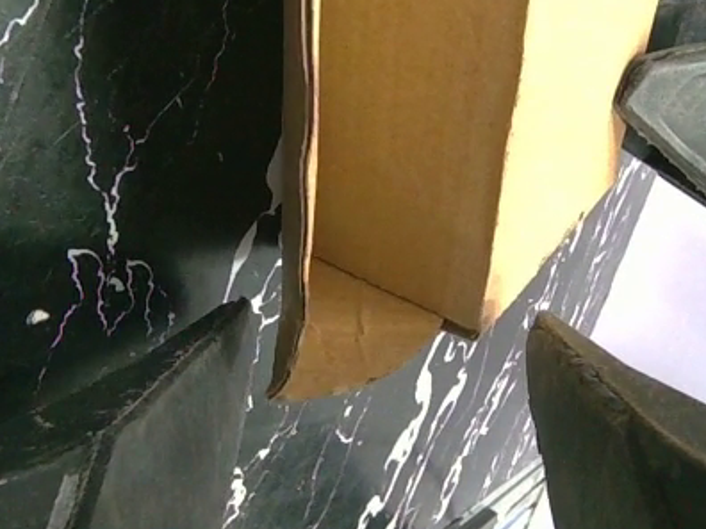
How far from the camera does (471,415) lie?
0.378 meters

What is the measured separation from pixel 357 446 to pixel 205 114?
160 mm

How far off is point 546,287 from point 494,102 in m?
0.318

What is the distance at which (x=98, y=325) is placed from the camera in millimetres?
130

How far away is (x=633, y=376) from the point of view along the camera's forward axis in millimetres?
100

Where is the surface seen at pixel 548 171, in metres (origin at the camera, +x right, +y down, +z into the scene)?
(0.041, -0.019, 0.144)

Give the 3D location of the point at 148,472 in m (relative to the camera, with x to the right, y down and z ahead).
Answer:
(-0.025, 0.026, 0.088)

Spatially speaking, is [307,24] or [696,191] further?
[696,191]

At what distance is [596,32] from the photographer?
0.449 ft

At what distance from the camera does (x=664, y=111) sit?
0.178 meters

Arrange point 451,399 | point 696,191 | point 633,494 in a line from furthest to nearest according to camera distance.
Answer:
point 451,399 → point 696,191 → point 633,494

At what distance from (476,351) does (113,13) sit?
0.875ft

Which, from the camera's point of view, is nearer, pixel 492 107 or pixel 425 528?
pixel 492 107

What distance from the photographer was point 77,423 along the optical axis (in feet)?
0.278

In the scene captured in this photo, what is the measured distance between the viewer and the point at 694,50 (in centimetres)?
17.5

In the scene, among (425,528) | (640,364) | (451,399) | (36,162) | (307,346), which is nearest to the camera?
(36,162)

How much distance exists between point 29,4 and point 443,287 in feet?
0.293

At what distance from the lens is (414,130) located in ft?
0.408

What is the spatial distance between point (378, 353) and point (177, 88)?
0.216 ft

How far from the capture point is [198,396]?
109 mm

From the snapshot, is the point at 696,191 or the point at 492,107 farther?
the point at 696,191

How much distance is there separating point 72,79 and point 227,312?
5.1cm

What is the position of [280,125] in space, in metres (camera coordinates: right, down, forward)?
(-0.015, -0.030, 0.150)
